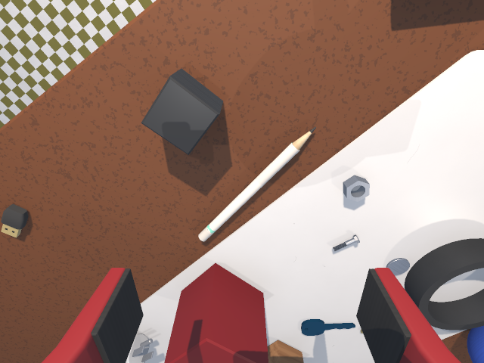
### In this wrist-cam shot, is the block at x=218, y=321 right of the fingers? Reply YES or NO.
NO.

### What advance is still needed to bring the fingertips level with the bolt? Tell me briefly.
Around 4.4 in forward.

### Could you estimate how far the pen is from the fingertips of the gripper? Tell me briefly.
4.2 in, roughly.

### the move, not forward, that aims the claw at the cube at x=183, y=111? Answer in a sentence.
Go 1.4 in to the left and 1.7 in up.

